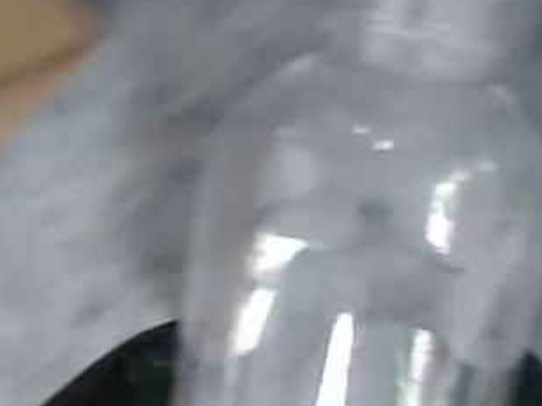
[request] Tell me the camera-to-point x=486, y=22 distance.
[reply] The camera is 10.1 cm from point x=486, y=22.
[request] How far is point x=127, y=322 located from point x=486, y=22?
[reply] Roughly 7.0 cm in a straight line.
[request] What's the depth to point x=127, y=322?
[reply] I'd estimate 12.7 cm.
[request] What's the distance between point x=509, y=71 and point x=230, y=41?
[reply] approx 3.8 cm
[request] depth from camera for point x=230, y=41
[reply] Around 11.1 cm.
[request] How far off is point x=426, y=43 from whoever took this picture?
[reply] The camera is 9.9 cm from point x=426, y=43.
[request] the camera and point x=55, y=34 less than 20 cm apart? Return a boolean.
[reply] true
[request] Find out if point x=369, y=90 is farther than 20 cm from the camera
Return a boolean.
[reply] false
